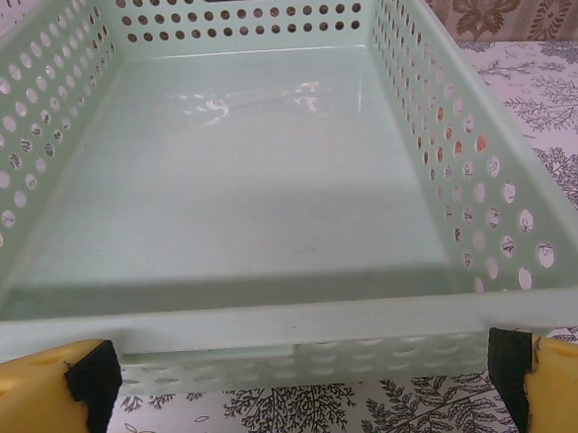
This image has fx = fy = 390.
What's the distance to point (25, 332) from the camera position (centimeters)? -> Close to 10.1 cm.
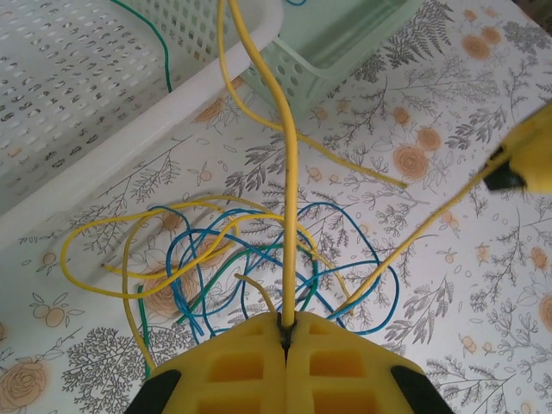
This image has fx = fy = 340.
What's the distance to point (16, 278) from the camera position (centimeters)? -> Close to 23.5 cm.
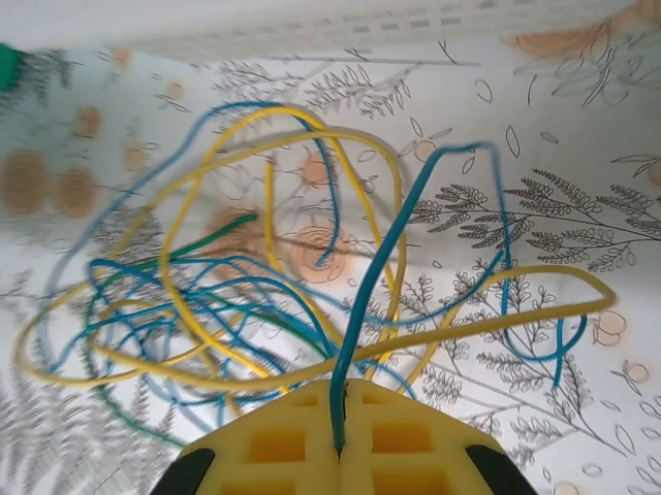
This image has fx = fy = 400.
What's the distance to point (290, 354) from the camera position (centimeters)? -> Close to 18.8 cm.
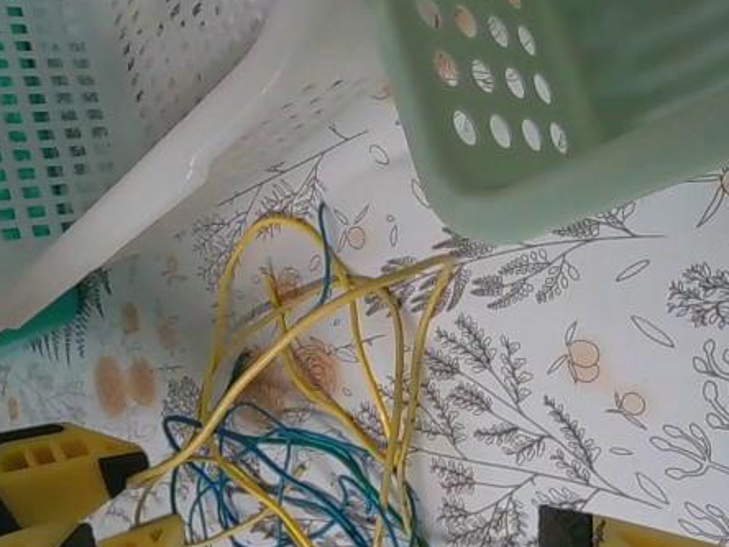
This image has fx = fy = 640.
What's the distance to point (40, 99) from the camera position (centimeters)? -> Close to 33.1 cm.
